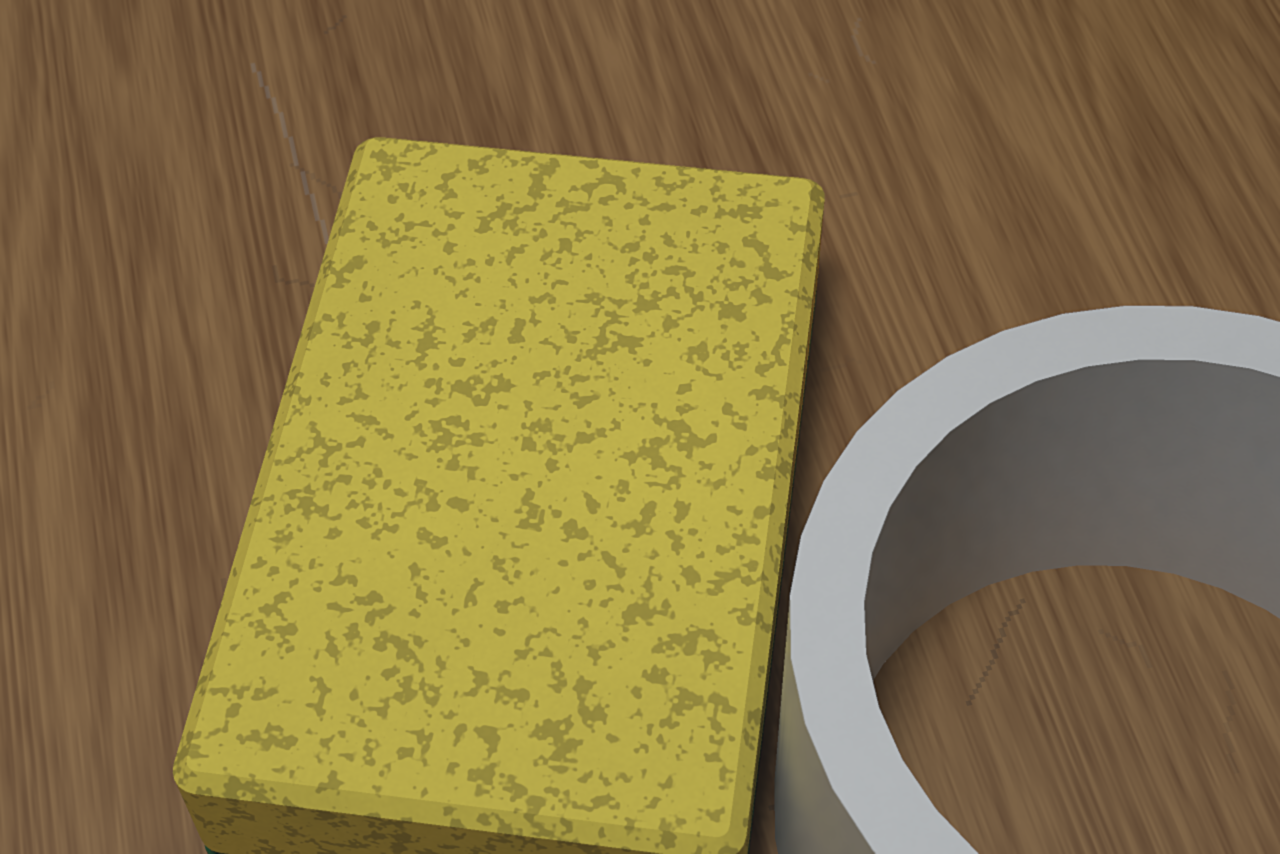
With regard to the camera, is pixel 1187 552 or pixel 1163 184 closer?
pixel 1187 552

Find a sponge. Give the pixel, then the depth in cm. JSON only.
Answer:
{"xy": [517, 517], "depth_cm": 26.9}

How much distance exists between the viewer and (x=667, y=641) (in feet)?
0.849

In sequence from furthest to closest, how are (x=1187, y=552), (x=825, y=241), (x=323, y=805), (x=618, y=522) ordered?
(x=825, y=241), (x=1187, y=552), (x=618, y=522), (x=323, y=805)

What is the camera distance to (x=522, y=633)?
0.852 ft

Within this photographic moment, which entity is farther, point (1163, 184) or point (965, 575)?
point (1163, 184)

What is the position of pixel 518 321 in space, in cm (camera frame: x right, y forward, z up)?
(-1.7, 28.7, 1.4)

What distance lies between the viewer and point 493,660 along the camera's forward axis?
258 mm

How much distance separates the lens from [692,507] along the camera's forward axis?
27.0cm

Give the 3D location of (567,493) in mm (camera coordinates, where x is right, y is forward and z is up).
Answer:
(-9, 271, -9)

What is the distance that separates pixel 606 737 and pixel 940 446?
0.053 metres

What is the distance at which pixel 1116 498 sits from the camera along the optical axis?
0.281m

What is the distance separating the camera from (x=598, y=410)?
27.9 cm

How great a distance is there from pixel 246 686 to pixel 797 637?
0.226ft

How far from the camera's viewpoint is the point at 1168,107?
0.345m

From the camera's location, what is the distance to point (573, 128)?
0.344 metres

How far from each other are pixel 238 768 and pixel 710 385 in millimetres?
79

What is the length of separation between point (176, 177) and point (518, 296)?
3.13 inches
